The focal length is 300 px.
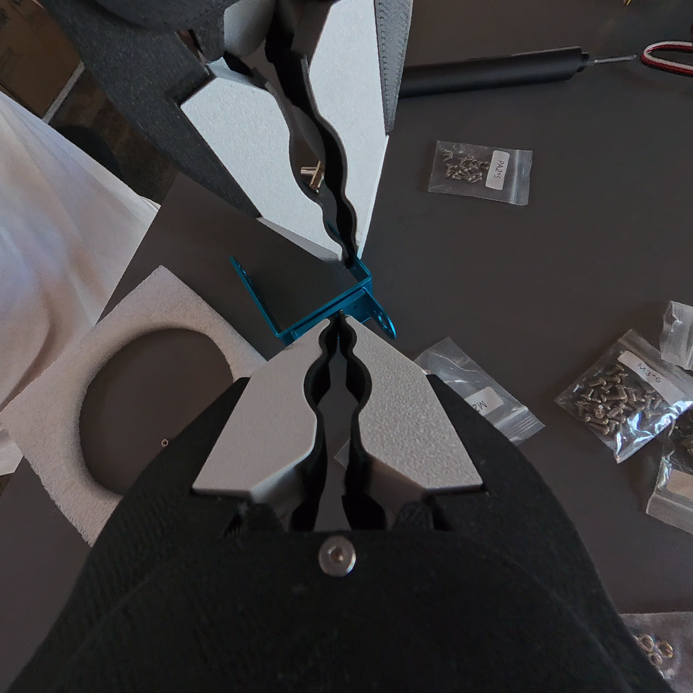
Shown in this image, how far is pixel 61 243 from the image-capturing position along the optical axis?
0.758 feet

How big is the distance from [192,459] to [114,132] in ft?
7.935

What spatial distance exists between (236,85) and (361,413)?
0.098m

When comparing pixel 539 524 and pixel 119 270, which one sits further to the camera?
pixel 119 270

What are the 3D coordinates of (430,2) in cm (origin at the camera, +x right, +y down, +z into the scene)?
(6.6, -26.9, 23.6)

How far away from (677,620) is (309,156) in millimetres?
306

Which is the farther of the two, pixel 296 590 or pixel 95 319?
pixel 95 319

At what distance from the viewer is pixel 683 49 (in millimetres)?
200

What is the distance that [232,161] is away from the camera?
97 millimetres

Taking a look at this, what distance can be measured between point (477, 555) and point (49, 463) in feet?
0.661

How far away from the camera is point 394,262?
0.183 meters

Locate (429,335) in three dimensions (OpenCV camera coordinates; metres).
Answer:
(0.046, -0.007, 0.170)

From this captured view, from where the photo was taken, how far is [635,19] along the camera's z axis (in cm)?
21.8

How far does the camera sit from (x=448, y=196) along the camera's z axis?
0.192m

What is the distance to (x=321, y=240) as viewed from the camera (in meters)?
0.135

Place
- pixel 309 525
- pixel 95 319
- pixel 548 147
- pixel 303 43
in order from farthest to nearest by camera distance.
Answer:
pixel 95 319
pixel 548 147
pixel 309 525
pixel 303 43

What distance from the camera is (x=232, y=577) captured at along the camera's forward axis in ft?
0.156

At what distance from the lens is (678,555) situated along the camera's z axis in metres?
0.138

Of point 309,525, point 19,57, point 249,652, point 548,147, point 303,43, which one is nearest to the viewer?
point 249,652

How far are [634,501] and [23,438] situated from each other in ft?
0.996

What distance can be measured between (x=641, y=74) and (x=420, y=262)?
0.672 ft

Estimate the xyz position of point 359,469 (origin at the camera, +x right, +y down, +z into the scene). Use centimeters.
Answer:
(0.3, 3.1, 7.7)

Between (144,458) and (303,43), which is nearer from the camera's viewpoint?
(303,43)
